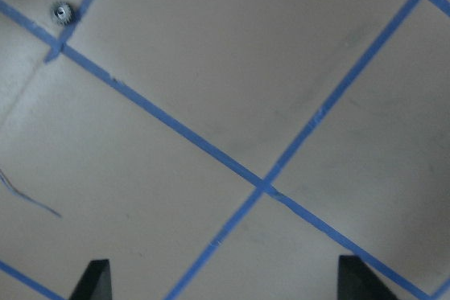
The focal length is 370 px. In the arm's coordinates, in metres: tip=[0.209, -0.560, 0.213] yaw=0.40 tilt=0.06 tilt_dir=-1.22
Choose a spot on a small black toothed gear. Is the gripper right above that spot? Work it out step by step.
Small black toothed gear: pixel (62, 12)
Spot straight below the gripper: (207, 155)
Offset right in the image ≈ -0.135 m
Offset up in the image ≈ 0.141 m
Image right, in the arm's axes = (cos(yaw), sin(yaw)) = (cos(0.40), sin(0.40)) = (0.921, 0.389)
Image up, in the arm's axes = (-sin(yaw), cos(yaw)) = (-0.389, 0.921)
Move = offset right · image right + offset up · image up = -0.135 · (0.921, 0.389) + 0.141 · (-0.389, 0.921) = (-0.179, 0.077) m
Goal = tip + move = (0.209, -0.560) + (-0.179, 0.077) = (0.030, -0.483) m
Length of the move = √((-0.179)² + 0.077²) = 0.195 m
Lined up (within 0.02 m)? 0.195 ≥ 0.02, so no
